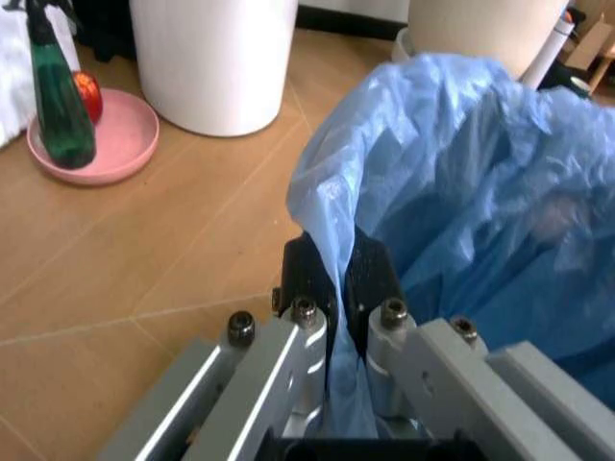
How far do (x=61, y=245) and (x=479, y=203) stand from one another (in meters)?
0.56

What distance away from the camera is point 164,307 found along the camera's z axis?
0.46 metres

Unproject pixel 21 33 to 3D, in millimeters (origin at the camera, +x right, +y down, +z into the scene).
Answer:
(-471, -245, 510)

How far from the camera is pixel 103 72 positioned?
723 millimetres

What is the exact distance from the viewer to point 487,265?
0.21 metres

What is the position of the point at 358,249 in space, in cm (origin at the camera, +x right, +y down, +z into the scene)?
(2.0, 0.5, 11.7)

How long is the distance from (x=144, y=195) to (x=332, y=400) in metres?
0.56

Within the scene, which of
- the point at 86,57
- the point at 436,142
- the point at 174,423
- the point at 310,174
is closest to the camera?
the point at 174,423

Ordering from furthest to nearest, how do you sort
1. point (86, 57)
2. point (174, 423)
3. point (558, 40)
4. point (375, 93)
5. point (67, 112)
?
1. point (558, 40)
2. point (86, 57)
3. point (67, 112)
4. point (375, 93)
5. point (174, 423)

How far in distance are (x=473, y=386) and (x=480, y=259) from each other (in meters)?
0.17

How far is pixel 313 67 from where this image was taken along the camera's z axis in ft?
3.28

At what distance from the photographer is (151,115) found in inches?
25.04

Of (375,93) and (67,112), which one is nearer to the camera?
(375,93)

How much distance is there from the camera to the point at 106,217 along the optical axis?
0.52 m

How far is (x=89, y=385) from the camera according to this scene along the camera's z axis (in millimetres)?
386

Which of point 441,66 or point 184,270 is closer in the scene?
point 441,66

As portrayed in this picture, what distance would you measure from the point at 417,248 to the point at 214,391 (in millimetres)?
164

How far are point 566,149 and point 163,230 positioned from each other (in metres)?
0.54

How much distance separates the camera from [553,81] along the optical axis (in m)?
1.33

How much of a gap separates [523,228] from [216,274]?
1.419 ft

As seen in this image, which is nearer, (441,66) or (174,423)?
(174,423)

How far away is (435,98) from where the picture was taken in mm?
150

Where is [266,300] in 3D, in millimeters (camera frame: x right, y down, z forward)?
(-63, 86, 509)
